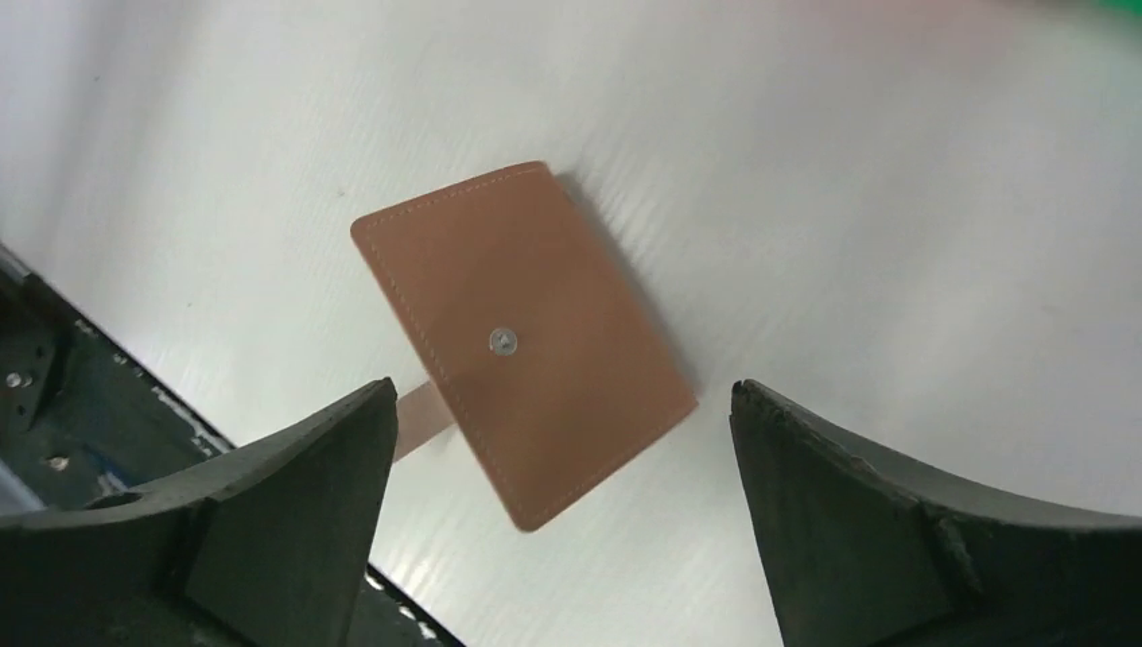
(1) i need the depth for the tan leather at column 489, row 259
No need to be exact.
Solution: 19 centimetres
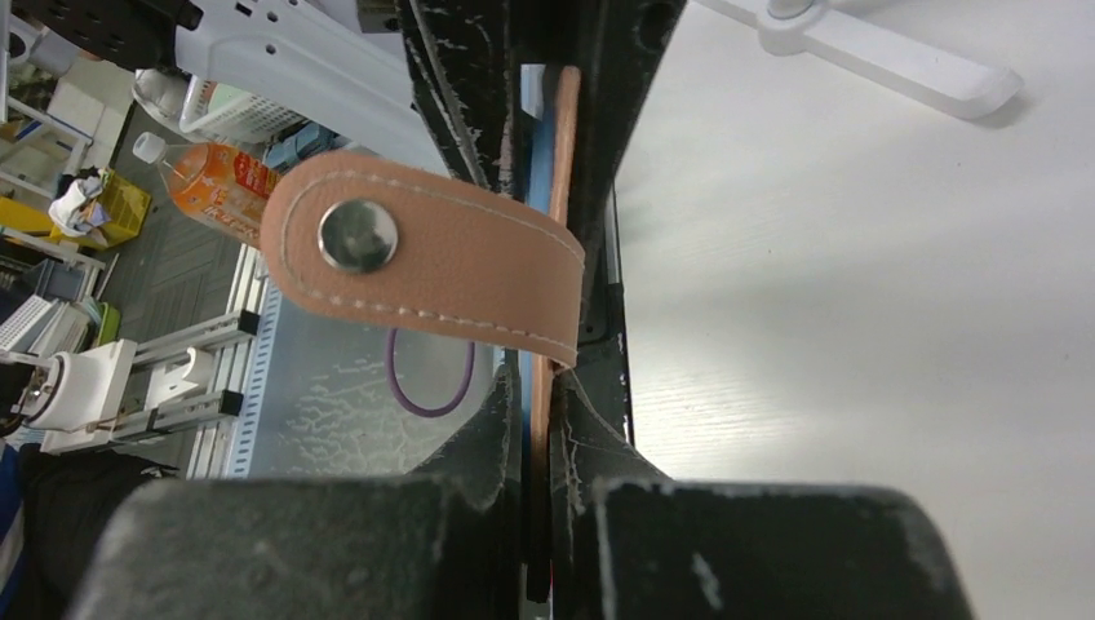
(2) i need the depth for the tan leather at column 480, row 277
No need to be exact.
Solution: 8 centimetres
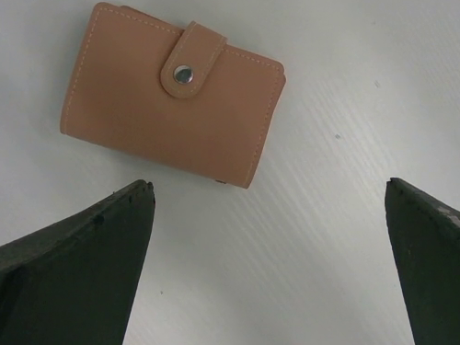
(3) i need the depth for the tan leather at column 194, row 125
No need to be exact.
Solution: 21 centimetres
